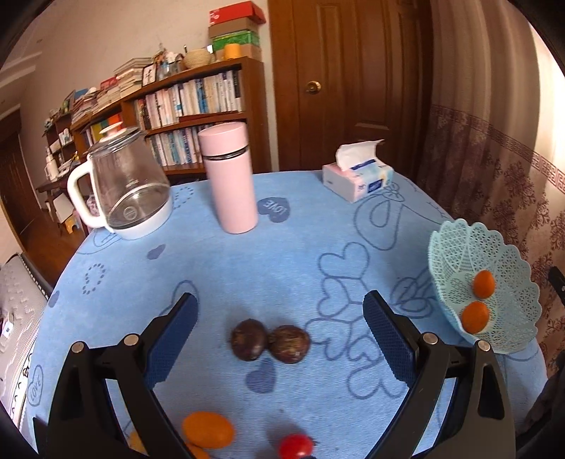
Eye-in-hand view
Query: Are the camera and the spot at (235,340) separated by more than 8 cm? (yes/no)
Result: yes
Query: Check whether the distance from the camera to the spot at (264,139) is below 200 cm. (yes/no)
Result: yes
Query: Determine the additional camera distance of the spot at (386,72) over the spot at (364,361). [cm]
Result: 58.3
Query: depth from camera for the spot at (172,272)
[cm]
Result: 27.3
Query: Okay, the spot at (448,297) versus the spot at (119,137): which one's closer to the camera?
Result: spot at (448,297)
